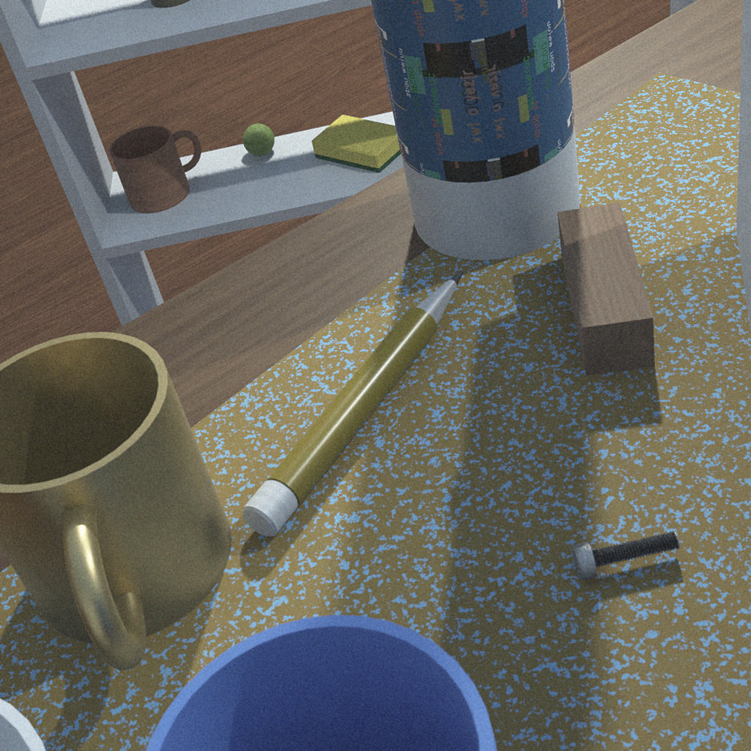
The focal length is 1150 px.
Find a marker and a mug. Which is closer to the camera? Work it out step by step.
Marker: at (345, 414), depth ≈ 42.2 cm
Mug: at (110, 499), depth ≈ 34.1 cm
Depths: 34.1 < 42.2
Answer: mug
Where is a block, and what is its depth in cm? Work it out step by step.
Location: (606, 290)
Edge pixels: (570, 296), (642, 281)
Size in the image = √((642 - 570)² + (296 - 281)²) = 74 px
True size ≈ 2.7 cm
Depth = focal length · true size / size in the image = 1150 · 2.7 / 74 = 42.0 cm
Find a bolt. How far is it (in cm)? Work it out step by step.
Location: (619, 553)
Edge pixels: (575, 563), (678, 539)
Size in the image = √((678 - 575)² + (563 - 539)²) = 106 px
True size ≈ 3.4 cm
Depth = focal length · true size / size in the image = 1150 · 3.4 / 106 = 36.9 cm
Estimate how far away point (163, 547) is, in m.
0.36
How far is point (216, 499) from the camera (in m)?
0.39
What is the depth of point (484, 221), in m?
0.49
